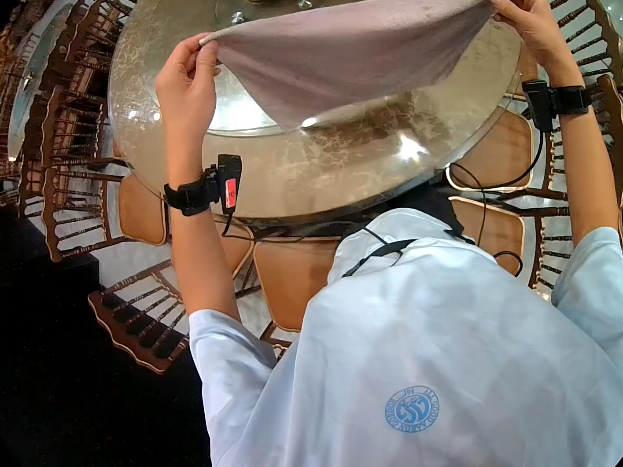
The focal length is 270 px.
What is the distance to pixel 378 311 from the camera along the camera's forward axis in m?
0.290

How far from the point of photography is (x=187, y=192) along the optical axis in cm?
26.6

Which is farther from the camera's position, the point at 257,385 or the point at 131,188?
the point at 131,188

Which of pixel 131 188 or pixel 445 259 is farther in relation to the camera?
pixel 131 188

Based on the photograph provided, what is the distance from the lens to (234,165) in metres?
0.302

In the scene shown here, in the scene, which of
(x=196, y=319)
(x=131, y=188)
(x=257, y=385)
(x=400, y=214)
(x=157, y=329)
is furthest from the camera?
(x=131, y=188)

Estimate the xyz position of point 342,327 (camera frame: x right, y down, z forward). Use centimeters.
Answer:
(3.3, 10.7, 29.5)

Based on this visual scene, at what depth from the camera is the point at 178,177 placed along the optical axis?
0.257 metres

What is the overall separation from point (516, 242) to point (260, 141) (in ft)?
3.101

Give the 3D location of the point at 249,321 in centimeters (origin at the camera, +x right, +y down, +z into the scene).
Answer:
(-33.6, 46.7, 137.7)

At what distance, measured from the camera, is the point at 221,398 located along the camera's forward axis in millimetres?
236

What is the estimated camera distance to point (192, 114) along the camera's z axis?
23.4cm

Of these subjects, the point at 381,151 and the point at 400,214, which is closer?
the point at 400,214

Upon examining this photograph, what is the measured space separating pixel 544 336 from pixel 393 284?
18.3 centimetres

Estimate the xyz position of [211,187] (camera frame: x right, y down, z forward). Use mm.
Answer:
(-115, -51, 292)

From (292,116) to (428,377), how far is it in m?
0.464

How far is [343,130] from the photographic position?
23.55 inches

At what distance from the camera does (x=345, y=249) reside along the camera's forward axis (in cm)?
54.7

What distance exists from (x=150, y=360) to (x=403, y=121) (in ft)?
3.088

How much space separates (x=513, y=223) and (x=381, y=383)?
0.918 metres

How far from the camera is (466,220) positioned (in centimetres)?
78.8

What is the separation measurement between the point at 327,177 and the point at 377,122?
174mm

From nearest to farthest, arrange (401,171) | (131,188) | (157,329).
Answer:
1. (401,171)
2. (157,329)
3. (131,188)
